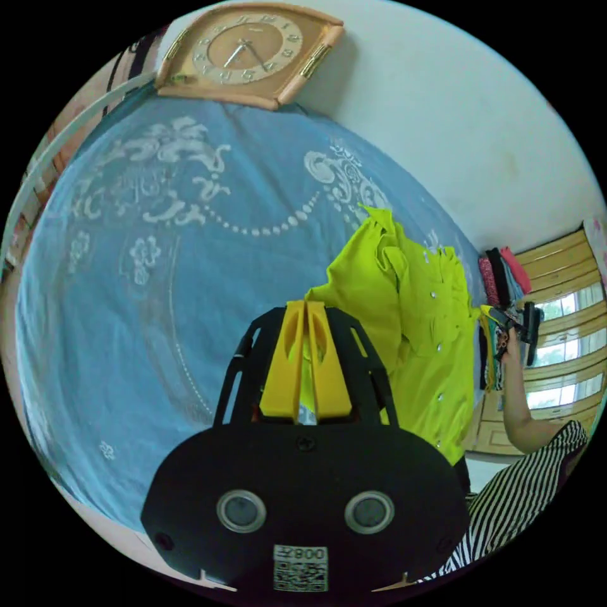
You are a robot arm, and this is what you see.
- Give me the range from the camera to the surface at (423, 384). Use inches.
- The surface at (423, 384) sits about 13.0 inches away.
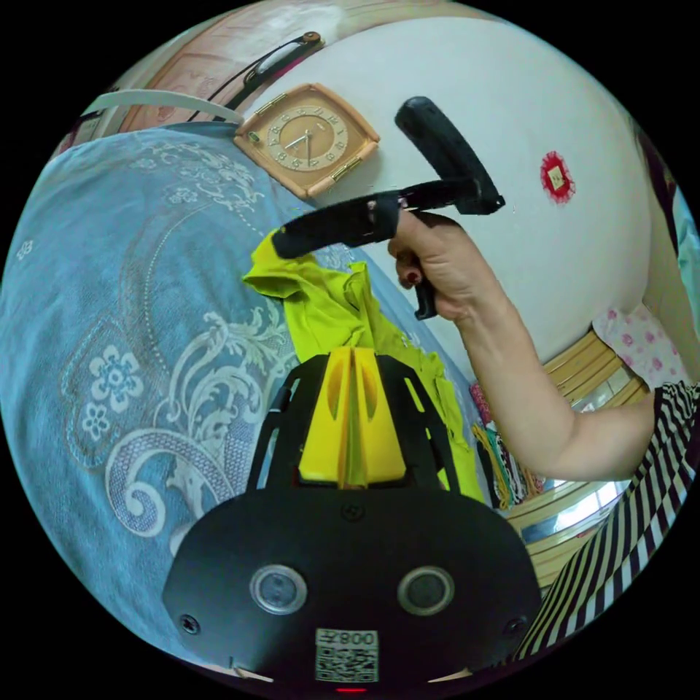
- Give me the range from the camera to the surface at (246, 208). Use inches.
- The surface at (246, 208) sits about 11.0 inches away.
